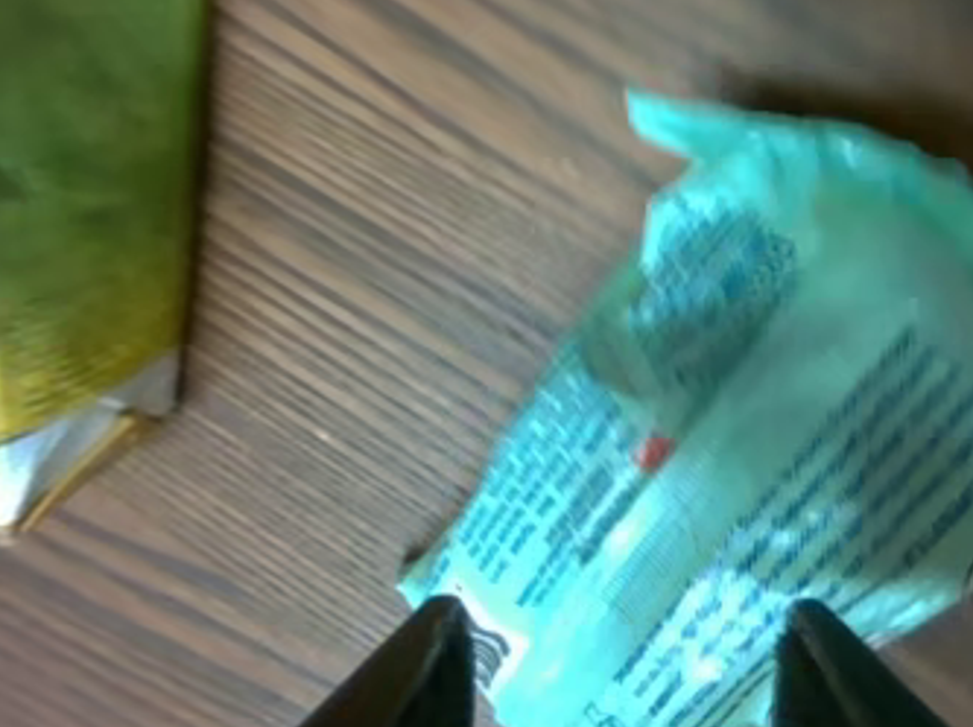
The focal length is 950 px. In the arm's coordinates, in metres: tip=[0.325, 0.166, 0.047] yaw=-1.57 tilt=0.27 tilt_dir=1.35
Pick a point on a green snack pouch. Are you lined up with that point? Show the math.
Green snack pouch: at (851, 407)
Where the gripper would land: (665, 531)
Offset right in the image ~ 0.020 m
Offset up in the image ~ 0.019 m
Image right, in the arm's axes = (cos(yaw), sin(yaw)) = (cos(-1.57), sin(-1.57)) = (0.001, -1.000)
Image up, in the arm's axes = (-sin(yaw), cos(yaw)) = (1.000, 0.001)
Move = offset right * image right + offset up * image up = 0.020 * (0.001, -1.000) + 0.019 * (1.000, 0.001) = (0.019, -0.020) m
Goal = tip + move = (0.325, 0.166) + (0.019, -0.020) = (0.344, 0.146) m
Length of the move = sqrt(0.019**2 + (-0.020)**2) = 0.028 m
Lined up (within 0.02 m)? 0.028 >= 0.02, so no
